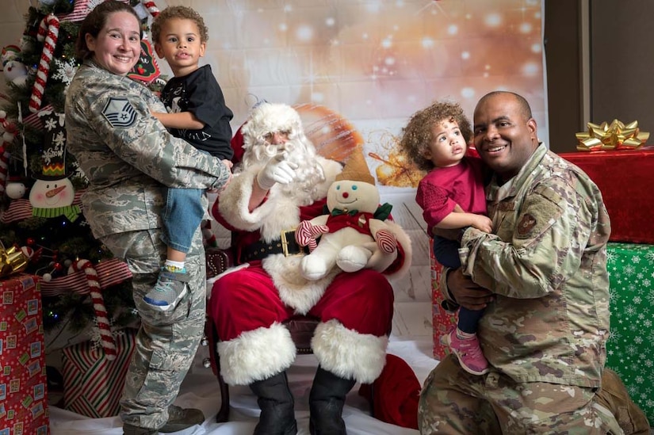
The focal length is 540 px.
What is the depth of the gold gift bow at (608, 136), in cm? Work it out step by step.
Edges: (575, 137), (649, 133)
Actual size ≈ 31.6 cm
Size in pixels = √((649 - 575)² + (137 - 133)²) = 74 px
Depth = focal length × actual size / size in pixels = 540 × 31.6 / 74 = 230.6 cm
